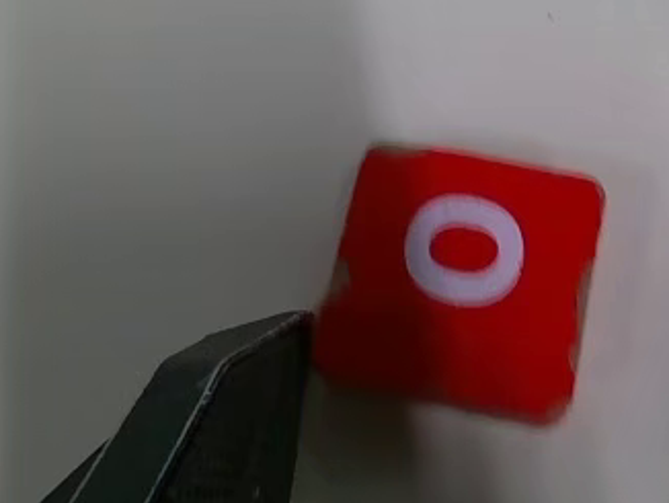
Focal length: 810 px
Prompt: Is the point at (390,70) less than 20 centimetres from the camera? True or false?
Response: True

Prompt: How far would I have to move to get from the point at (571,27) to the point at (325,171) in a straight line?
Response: 4.3 centimetres

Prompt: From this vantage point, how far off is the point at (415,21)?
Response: 12.0 centimetres

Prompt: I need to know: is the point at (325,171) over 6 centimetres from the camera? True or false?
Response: True

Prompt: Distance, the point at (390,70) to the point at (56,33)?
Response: 5.0 centimetres

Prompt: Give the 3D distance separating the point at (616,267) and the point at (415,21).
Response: 4.7 centimetres

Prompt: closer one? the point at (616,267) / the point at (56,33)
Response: The point at (616,267)

